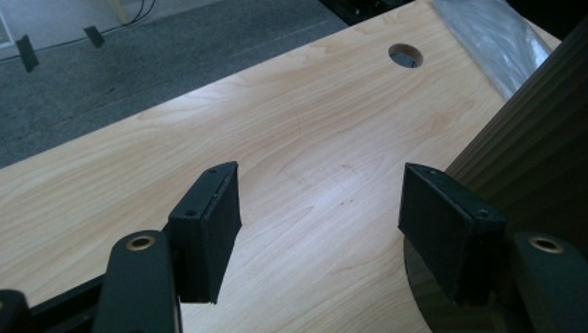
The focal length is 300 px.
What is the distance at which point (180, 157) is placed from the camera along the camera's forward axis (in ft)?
0.984

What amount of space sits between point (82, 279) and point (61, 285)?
15 mm

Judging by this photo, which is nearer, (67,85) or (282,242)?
(282,242)

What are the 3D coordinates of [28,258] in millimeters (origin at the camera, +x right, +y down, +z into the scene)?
(-213, 74, 240)

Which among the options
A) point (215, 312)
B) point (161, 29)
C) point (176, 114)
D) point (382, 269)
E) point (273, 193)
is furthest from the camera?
point (161, 29)

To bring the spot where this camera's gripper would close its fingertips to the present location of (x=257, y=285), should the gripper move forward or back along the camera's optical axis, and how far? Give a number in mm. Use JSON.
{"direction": "forward", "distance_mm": 133}

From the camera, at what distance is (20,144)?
3.320 ft

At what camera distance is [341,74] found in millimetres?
382

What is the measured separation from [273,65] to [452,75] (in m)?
0.239

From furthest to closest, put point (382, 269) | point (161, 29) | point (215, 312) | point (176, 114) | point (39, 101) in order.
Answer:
1. point (161, 29)
2. point (39, 101)
3. point (176, 114)
4. point (382, 269)
5. point (215, 312)

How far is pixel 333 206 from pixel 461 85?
25.4cm

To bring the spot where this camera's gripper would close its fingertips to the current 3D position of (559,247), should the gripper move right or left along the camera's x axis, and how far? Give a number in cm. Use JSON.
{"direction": "right", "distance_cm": 4.6}

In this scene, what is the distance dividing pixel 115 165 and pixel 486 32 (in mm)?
498

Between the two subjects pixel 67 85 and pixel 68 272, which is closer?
pixel 68 272

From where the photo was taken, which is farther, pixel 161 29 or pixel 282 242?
pixel 161 29

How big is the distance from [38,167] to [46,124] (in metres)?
1.023

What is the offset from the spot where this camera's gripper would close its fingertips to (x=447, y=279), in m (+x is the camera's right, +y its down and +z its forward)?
(0.030, 0.022, -0.037)

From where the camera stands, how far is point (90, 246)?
24.9cm

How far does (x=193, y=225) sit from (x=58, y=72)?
1.490 meters

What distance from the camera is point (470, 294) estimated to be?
7.3cm

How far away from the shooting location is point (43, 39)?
127.1cm

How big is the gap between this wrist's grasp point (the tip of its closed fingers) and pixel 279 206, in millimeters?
174

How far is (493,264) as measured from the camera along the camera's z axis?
0.069 m

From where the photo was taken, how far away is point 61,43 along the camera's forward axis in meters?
1.269

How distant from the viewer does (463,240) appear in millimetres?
70

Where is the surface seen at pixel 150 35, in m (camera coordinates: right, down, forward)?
(-0.645, -0.590, 1.346)

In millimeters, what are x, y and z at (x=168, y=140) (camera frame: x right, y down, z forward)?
(-129, -26, 308)
